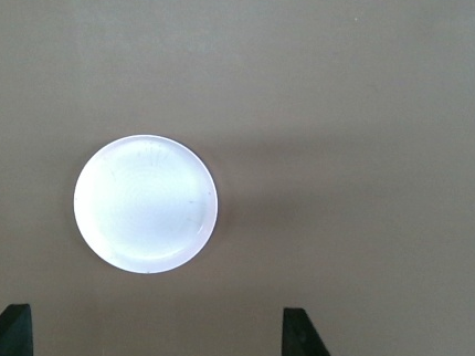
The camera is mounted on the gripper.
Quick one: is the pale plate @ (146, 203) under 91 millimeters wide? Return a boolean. false
